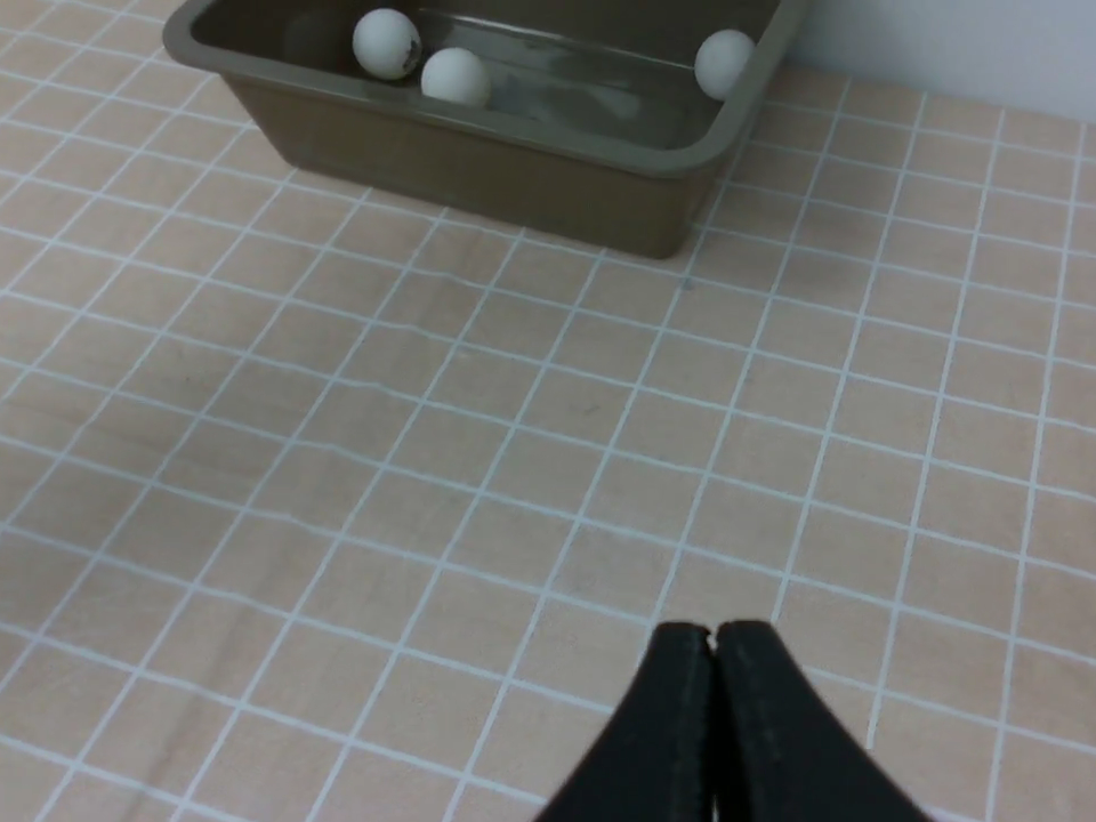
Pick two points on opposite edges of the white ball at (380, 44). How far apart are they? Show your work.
True span ~ 4.1 cm
Edge pixels: (353, 44), (420, 44)
Span in pixels = 420 - 353 = 67 px
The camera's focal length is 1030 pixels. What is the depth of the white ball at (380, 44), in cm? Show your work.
Depth = focal length * true span / span in pixels = 1030 * 4.1 / 67 = 63.0 cm
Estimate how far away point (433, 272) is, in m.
0.56
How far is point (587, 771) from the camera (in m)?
0.08
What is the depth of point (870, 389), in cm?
51.1
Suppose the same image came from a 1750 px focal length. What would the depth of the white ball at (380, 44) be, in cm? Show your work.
Depth = focal length * true span / span in pixels = 1750 * 4.1 / 67 = 107.1 cm
